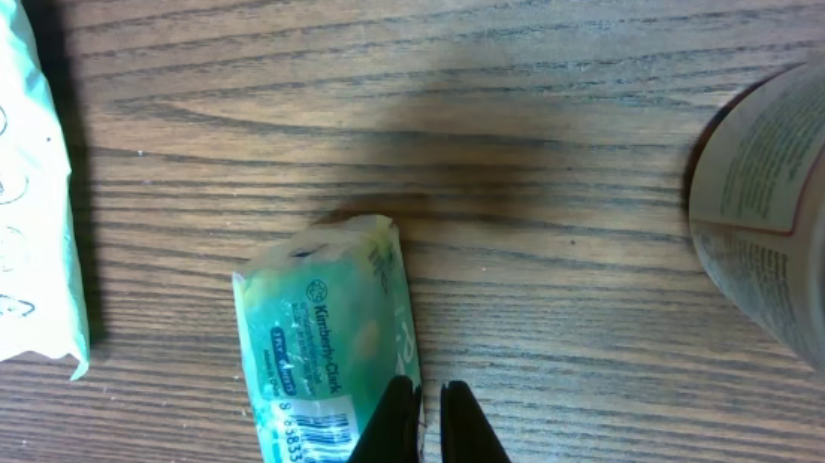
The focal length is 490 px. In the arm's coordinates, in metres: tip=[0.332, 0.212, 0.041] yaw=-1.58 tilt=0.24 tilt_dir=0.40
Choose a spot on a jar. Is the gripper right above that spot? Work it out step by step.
Jar: at (822, 215)
Spot straight below the gripper: (460, 310)
Gap right in the image ≈ 0.057 m
Gap up in the image ≈ 0.042 m
Image right, in the arm's axes = (cos(yaw), sin(yaw)) = (cos(-1.58), sin(-1.58)) = (-0.009, -1.000)
Image up, in the arm's axes = (-sin(yaw), cos(yaw)) = (1.000, -0.009)
Move = gap right × image right + gap up × image up = 0.057 × (-0.009, -1.000) + 0.042 × (1.000, -0.009) = (0.041, -0.057) m
Goal = tip + move = (0.332, 0.212) + (0.041, -0.057) = (0.373, 0.155) m
Distance to move = √(0.041² + (-0.057)²) = 0.070 m
Lined up (within 0.02 m)? 0.070 ≥ 0.02, so no
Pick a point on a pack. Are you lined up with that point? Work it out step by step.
Pack: at (322, 350)
Spot straight below the gripper: (460, 310)
Gap right in the image ≈ -0.022 m
Gap up in the image ≈ 0.012 m (measured in the arm's xy plane; from this camera angle, the point appears below the landing spot)
Image right, in the arm's axes = (cos(yaw), sin(yaw)) = (cos(-1.58), sin(-1.58)) = (-0.009, -1.000)
Image up, in the arm's axes = (-sin(yaw), cos(yaw)) = (1.000, -0.009)
Move = gap right × image right + gap up × image up = -0.022 × (-0.009, -1.000) + 0.012 × (1.000, -0.009) = (0.012, 0.022) m
Goal = tip + move = (0.332, 0.212) + (0.012, 0.022) = (0.344, 0.234) m
Distance to move = √(0.012² + 0.022²) = 0.025 m
Lined up (within 0.02 m)? 0.025 ≥ 0.02, so no
